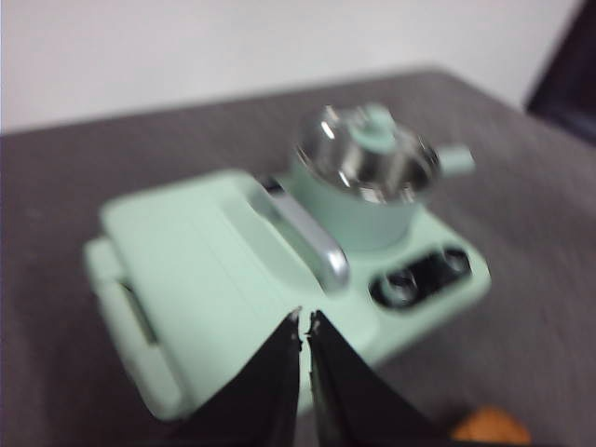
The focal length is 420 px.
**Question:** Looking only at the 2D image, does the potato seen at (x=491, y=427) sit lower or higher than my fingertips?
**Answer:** Lower

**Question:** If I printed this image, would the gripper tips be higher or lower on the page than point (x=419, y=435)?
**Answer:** Higher

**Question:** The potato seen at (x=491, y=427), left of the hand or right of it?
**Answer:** Right

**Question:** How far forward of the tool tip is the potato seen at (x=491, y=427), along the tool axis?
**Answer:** 0.16 meters

